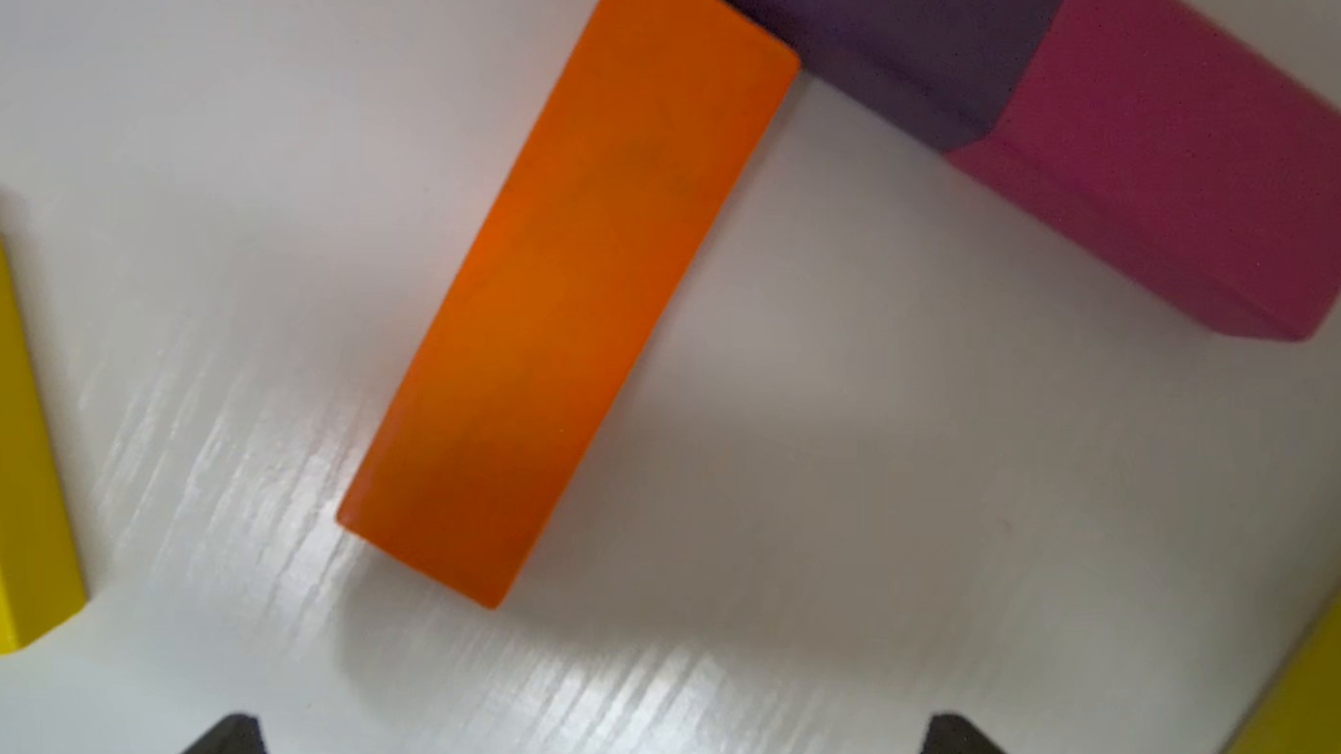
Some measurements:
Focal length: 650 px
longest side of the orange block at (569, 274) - 8.9 cm
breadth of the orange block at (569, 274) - 2.9 cm
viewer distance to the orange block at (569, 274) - 9.7 cm
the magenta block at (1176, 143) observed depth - 9.6 cm
